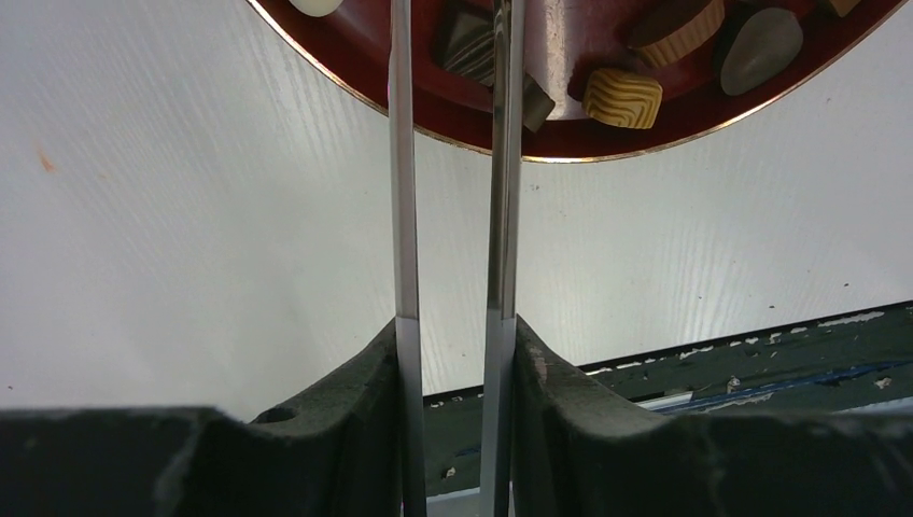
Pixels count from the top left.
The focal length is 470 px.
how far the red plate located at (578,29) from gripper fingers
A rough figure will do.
~13 cm
